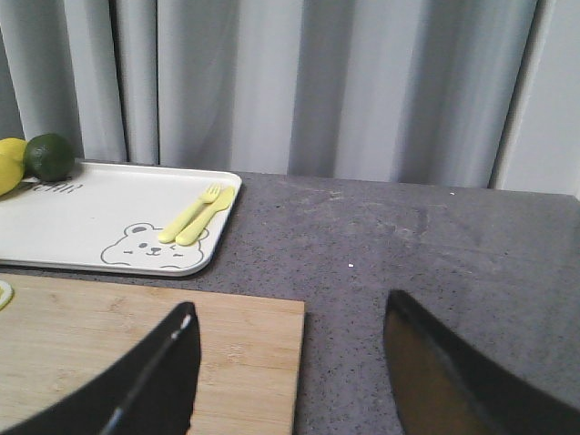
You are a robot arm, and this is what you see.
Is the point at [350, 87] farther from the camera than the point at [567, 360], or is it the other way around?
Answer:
The point at [350, 87]
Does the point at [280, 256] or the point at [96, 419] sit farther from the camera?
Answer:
The point at [280, 256]
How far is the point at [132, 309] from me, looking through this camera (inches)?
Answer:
16.1 inches
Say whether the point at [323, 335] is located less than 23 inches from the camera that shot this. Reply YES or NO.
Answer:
YES
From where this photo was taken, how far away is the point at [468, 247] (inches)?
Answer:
21.8 inches
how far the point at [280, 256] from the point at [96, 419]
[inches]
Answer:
18.0 inches
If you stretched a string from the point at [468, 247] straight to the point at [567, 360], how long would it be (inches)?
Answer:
7.1 inches
